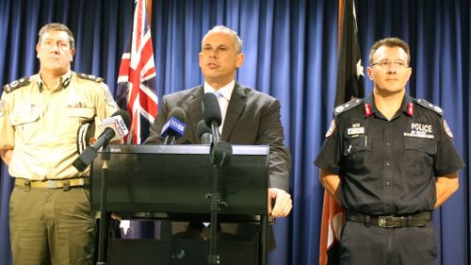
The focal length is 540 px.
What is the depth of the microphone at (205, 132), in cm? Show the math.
Edges: (201, 120), (205, 144)
Physical size across the line of sight ≈ 8.0 cm
Apparent size = sqrt((205 - 201)^2 + (144 - 120)^2) = 24 px
Distance = focal length * physical size / apparent size = 540 * 8.0 / 24 = 180.0 cm
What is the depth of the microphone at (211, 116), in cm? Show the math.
Edges: (209, 92), (215, 140)
Physical size across the line of sight ≈ 15.0 cm
Apparent size = sqrt((215 - 209)^2 + (140 - 92)^2) = 48 px
Distance = focal length * physical size / apparent size = 540 * 15.0 / 48 = 168.8 cm
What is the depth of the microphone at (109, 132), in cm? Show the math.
Edges: (72, 163), (129, 116)
Physical size across the line of sight ≈ 24.3 cm
Apparent size = sqrt((129 - 72)^2 + (163 - 116)^2) = 74 px
Distance = focal length * physical size / apparent size = 540 * 24.3 / 74 = 177.3 cm
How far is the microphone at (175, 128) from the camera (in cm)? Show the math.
Edges: (183, 108), (166, 144)
Physical size across the line of sight ≈ 13.4 cm
Apparent size = sqrt((183 - 166)^2 + (144 - 108)^2) = 40 px
Distance = focal length * physical size / apparent size = 540 * 13.4 / 40 = 180.9 cm
